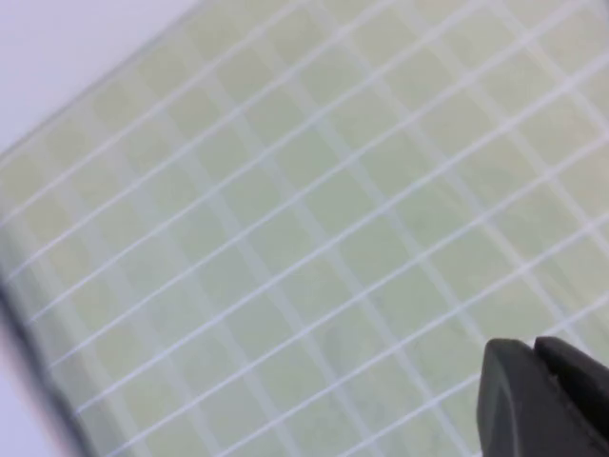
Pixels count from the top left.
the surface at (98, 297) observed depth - 46 centimeters
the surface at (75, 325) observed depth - 46 centimeters
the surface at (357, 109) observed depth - 44 centimeters
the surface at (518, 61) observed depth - 42 centimeters
